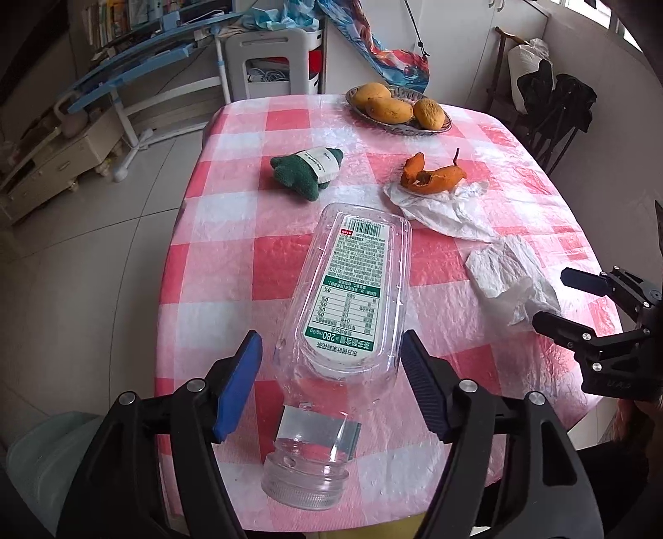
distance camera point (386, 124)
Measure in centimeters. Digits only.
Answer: 28.2
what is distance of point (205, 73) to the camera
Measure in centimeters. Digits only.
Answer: 86.4
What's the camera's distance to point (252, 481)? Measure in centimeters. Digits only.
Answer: 10.8
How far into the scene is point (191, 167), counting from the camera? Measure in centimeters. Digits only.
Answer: 89.2
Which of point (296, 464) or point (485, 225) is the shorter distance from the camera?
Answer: point (296, 464)
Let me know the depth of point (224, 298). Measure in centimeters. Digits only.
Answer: 16.8
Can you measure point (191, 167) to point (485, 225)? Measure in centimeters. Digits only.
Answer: 106.6
